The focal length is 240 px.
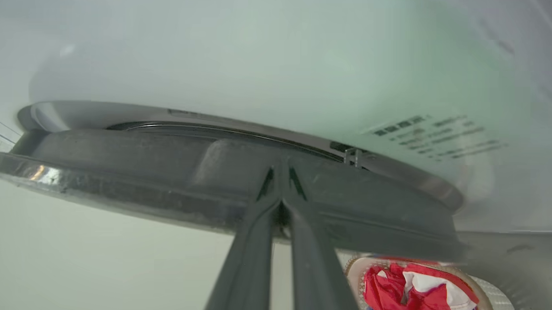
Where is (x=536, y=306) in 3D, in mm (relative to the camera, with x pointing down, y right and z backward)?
(253, 430, -373)

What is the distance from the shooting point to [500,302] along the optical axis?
1.197 ft

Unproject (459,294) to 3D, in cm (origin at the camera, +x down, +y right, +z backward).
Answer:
(24.3, 31.8, -41.1)

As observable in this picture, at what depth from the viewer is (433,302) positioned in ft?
1.464

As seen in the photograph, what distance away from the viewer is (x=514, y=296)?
15.85 inches

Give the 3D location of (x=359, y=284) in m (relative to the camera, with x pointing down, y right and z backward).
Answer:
(0.296, 0.189, -0.550)

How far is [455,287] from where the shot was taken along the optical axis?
0.413 metres

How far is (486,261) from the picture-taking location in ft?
1.471

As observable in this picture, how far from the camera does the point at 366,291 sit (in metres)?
0.535

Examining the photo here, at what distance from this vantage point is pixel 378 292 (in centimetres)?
50.8

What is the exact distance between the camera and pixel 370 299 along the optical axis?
0.519 metres

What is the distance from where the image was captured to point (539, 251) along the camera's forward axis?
0.390 metres
